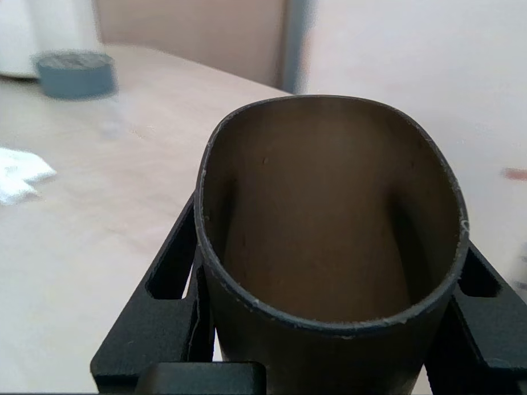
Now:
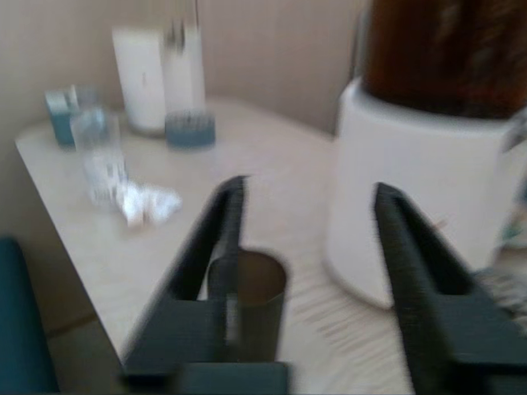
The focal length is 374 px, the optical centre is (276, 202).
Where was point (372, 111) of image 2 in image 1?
out of view
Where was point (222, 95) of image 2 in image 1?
[129, 39]
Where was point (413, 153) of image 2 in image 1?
[505, 10]
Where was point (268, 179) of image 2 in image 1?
[193, 133]
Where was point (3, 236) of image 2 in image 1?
out of view
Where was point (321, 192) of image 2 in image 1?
hidden
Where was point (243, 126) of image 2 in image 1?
[156, 72]
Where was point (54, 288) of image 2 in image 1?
out of view
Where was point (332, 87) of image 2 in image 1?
[263, 39]
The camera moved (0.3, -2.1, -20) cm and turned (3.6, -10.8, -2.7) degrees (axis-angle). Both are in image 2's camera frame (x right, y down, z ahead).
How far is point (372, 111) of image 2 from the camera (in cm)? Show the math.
Match in image 1: out of view, so can't triangulate
Depth by eye ≈ 35.7 cm
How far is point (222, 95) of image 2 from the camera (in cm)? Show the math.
Match in image 1: (129, 39)
Lens distortion: small
Without the rotation = (129, 39) rotated by (-3.6, 10.8, 2.7) degrees = (215, 69)
Parallax in y = 69 − 95 = -26 px
Pixels from centre = 69 − 202 = -133 px
Depth = (focal length × move down − pixels from centre × move ahead) ÷ parallax = (374 × (-2.1) − (-133) × (-20)) ÷ (-26) = (-785.4 − 2660) ÷ (-26) = -3445.4 ÷ (-26) = 132.5 cm
